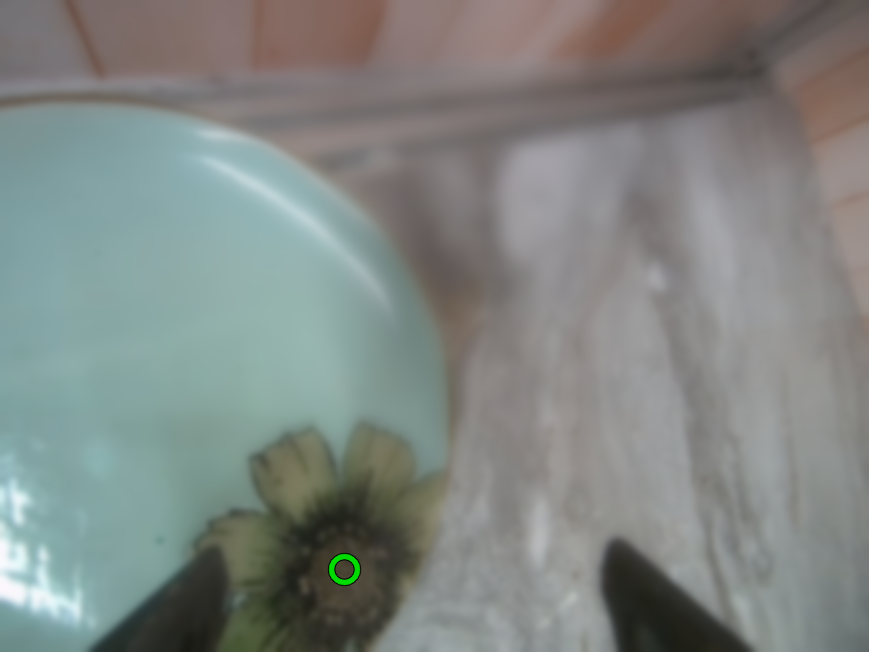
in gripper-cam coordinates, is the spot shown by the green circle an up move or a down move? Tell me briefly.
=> Down in the wrist-cam view.
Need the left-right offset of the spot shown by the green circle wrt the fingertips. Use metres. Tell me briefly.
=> 0.025 m left, approximately.
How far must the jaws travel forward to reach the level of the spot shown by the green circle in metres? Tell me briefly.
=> 0.033 m ahead.
